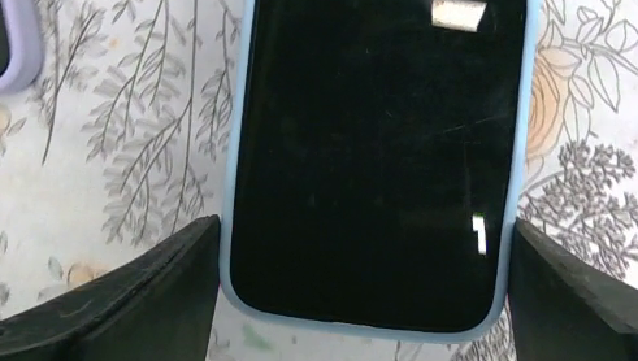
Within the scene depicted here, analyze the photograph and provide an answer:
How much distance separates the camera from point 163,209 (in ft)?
0.610

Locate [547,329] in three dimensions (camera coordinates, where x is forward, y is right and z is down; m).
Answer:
(0.105, 0.044, 0.029)

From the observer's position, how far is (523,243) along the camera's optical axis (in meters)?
0.124

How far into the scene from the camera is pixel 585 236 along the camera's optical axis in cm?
16.6

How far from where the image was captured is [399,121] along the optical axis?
0.132 metres

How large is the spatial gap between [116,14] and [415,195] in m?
0.110

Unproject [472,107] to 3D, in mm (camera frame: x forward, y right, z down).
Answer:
(130, 37, -18)

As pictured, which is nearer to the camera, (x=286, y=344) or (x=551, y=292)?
(x=551, y=292)

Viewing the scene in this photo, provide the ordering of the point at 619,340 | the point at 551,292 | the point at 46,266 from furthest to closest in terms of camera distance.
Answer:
the point at 46,266 > the point at 551,292 > the point at 619,340

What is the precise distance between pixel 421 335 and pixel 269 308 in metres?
0.039

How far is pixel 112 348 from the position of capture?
8.4 cm

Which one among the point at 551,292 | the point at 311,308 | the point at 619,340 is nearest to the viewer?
the point at 619,340

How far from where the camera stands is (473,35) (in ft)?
0.422

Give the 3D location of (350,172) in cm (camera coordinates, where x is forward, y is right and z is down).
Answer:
(13.5, 0.8, -0.2)

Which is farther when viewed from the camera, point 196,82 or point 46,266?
point 46,266

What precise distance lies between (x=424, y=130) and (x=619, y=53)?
71mm

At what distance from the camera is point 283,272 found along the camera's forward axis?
141mm

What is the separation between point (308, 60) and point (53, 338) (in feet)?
0.264

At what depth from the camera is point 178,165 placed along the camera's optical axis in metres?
0.182

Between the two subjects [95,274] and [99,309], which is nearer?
[99,309]

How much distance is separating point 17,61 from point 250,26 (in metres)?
0.082

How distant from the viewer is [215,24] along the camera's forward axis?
0.563 ft

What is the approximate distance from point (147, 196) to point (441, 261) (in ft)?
0.327
